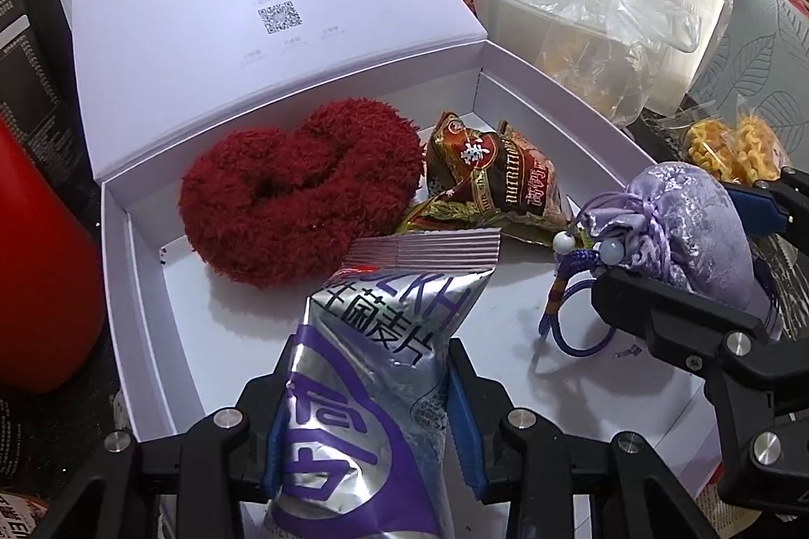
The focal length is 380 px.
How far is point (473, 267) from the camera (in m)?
0.097
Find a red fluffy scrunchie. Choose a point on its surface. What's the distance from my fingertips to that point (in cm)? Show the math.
Where the fingertips would meet: at (369, 346), depth ~ 13.1 cm
Red fluffy scrunchie: at (274, 207), depth ~ 13.4 cm
Ahead = object depth - fingertip depth = 13.4 - 13.1 = 0.3 cm
Right of the fingertips ~ -3.5 cm
Down from the fingertips ~ -4.9 cm
Total distance = sqrt(ahead**2 + right**2 + down**2) = sqrt(0.3**2 + (-3.5)**2 + (-4.9)**2) = 6.0 cm
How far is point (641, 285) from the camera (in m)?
0.082
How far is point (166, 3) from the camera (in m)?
0.152
